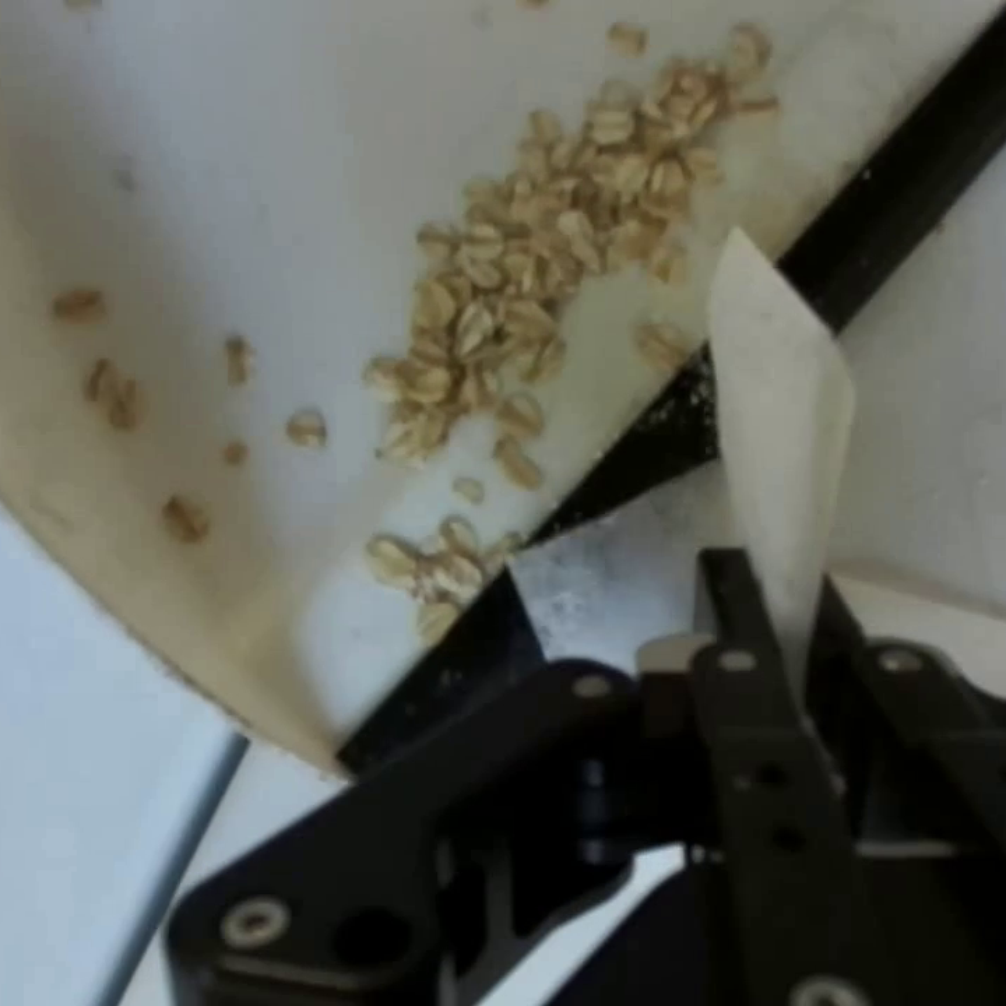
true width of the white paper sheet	0.019 m
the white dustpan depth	0.190 m
